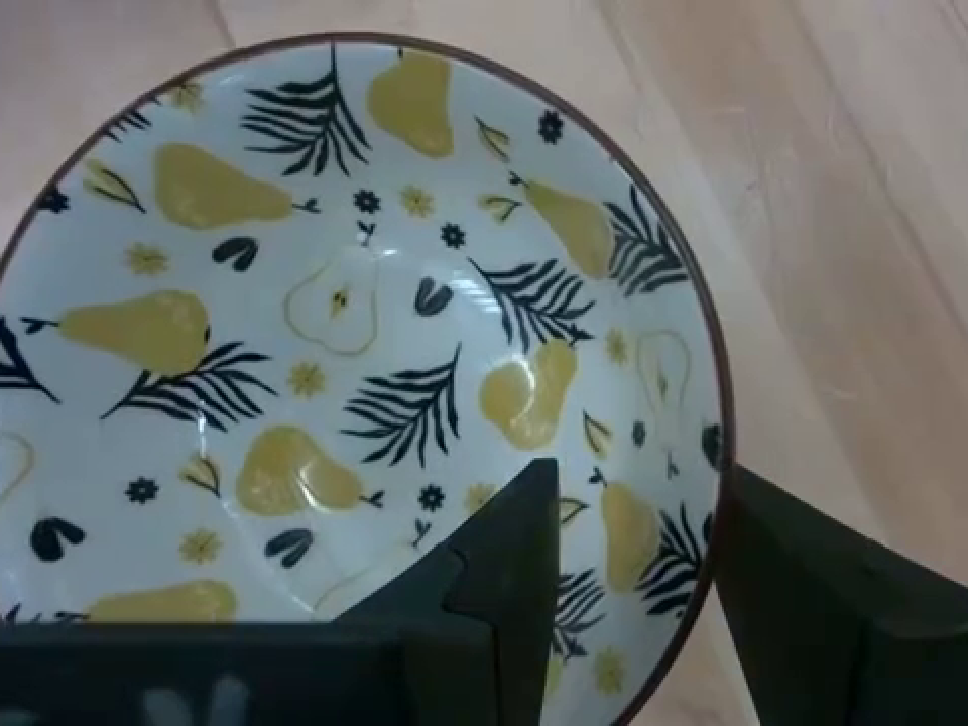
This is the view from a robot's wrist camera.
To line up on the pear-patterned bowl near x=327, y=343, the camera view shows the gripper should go up.
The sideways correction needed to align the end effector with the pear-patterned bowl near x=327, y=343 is 6 centimeters to the left.
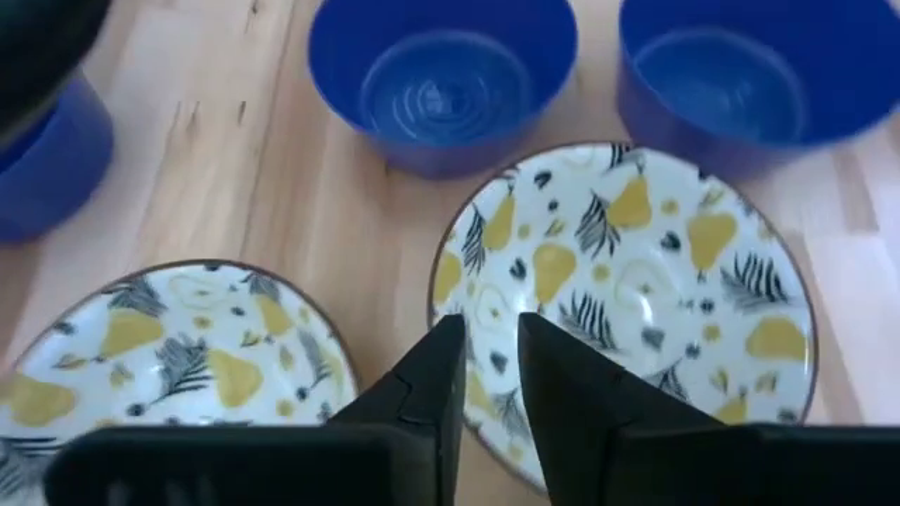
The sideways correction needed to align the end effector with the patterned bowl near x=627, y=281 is 6 centimeters to the right.
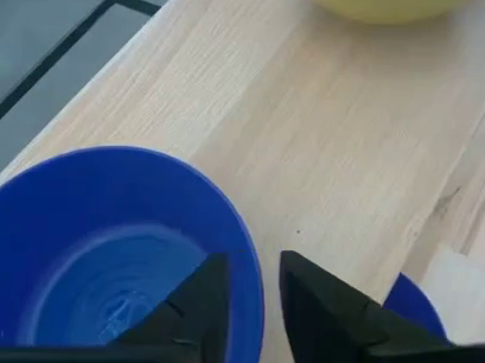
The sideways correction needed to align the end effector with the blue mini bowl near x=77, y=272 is 7 centimeters to the left.
